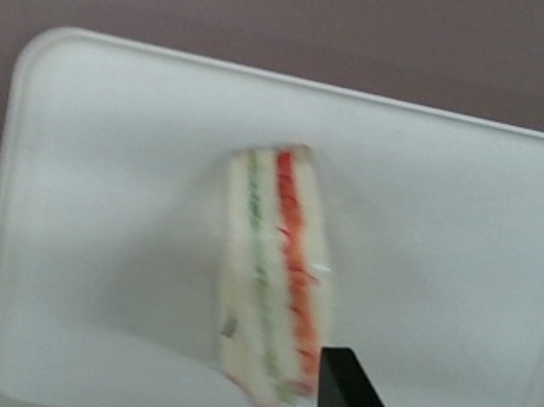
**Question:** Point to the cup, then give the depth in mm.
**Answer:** I don't see any cup in this image.

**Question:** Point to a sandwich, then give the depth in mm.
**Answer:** (272, 273), 359 millimetres

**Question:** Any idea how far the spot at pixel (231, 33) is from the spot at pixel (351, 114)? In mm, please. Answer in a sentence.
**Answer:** Between the spot at pixel (231, 33) and the spot at pixel (351, 114), the distance is 87 millimetres.

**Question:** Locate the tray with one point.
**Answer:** (90, 221)

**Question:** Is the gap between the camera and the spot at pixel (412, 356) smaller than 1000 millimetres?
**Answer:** Yes.

